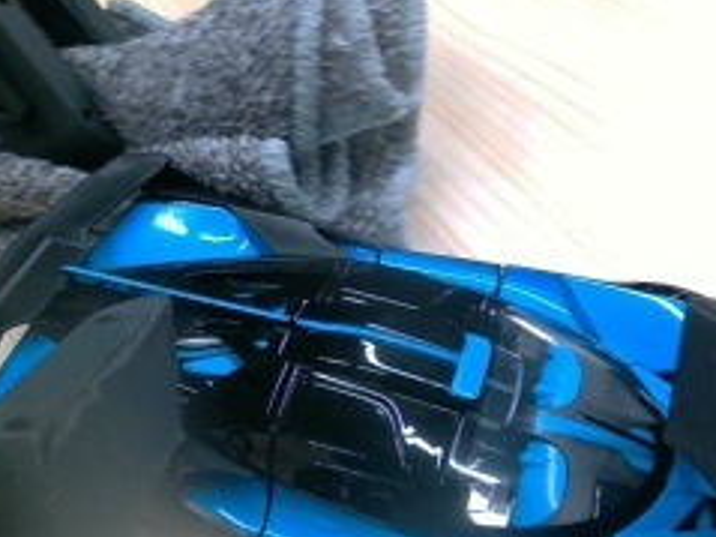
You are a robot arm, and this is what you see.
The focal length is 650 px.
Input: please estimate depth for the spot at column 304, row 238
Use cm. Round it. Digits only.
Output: 13
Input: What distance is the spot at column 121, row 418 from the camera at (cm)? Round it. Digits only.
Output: 7
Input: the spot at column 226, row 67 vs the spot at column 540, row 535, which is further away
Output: spot at column 226, row 67
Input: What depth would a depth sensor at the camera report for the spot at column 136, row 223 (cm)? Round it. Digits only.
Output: 13
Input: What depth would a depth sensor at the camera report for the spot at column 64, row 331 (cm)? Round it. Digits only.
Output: 11
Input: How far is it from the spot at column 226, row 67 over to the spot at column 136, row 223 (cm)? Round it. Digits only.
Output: 4
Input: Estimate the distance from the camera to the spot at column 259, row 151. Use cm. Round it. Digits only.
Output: 13
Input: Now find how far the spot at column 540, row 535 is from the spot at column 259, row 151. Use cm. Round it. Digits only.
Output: 9
